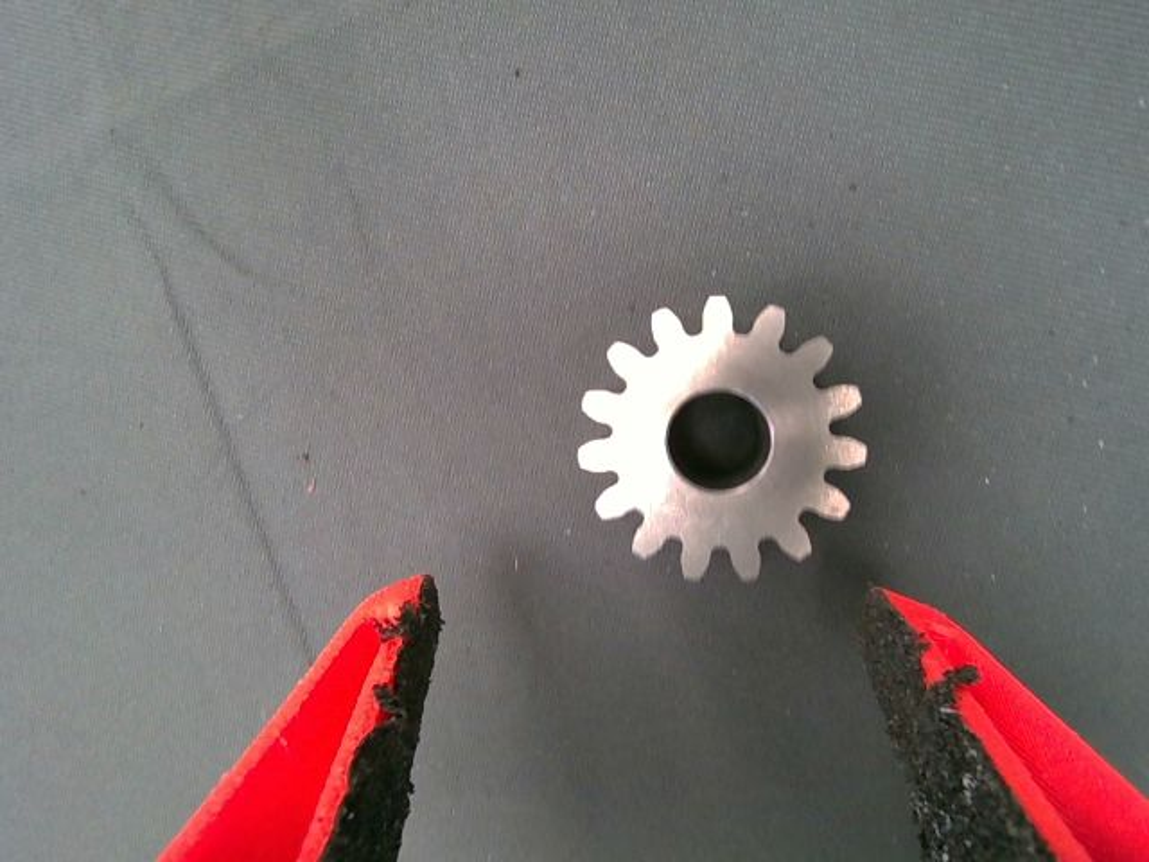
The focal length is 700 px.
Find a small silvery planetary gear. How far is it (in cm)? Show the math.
Position in the image: (715, 363)
Edges: (610, 435), (861, 443)
Span in the image = √((861 − 610)² + (443 − 435)²) = 251 px
Real span ≈ 4.2 cm
Distance = focal length × real span ÷ span in the image = 700 × 4.2 ÷ 251 = 11.7 cm
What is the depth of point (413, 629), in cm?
8.3
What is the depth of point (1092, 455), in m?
0.114
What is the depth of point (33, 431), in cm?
14.2
